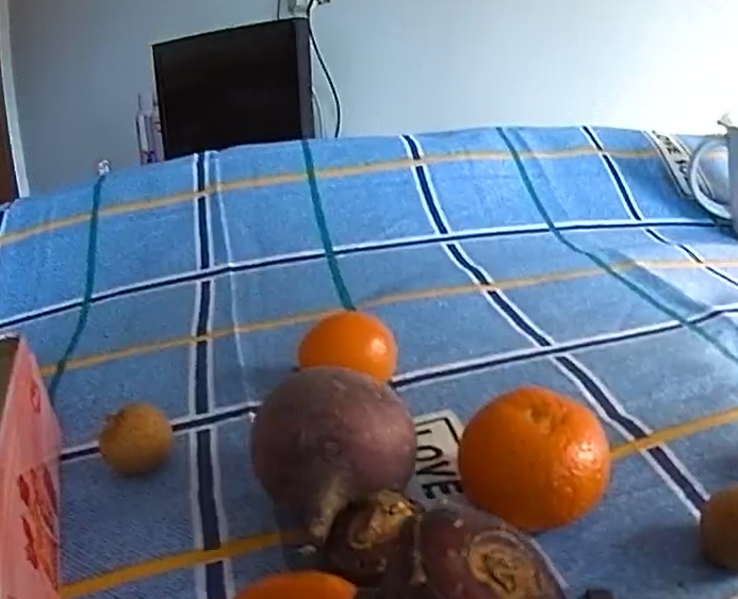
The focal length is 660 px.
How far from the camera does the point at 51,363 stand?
1.042 feet

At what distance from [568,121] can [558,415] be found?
1293 millimetres

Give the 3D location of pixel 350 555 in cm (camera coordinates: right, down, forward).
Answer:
(-0.6, 6.5, 15.7)

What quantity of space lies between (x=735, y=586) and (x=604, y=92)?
1289 millimetres

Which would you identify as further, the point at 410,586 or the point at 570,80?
the point at 570,80

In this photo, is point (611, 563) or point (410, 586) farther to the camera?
point (611, 563)

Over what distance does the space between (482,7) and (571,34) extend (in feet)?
0.76

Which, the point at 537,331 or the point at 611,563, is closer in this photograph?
the point at 611,563

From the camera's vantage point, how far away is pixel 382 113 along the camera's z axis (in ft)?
5.57

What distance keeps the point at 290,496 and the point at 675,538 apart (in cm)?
11.9

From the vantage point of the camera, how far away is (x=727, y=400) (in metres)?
0.24

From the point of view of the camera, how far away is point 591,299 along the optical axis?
1.108 ft

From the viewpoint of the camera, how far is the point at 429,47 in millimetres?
1530

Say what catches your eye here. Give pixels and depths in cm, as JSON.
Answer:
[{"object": "blue checked cloth", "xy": [608, 270], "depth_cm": 37.1}, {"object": "purple round fruit", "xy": [331, 441], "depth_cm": 17.6}]

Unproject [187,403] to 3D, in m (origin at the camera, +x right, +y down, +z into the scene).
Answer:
(-0.078, 0.041, 0.268)

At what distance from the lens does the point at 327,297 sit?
0.36m

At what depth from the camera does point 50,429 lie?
0.784 ft

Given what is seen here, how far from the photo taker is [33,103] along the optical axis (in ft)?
11.64
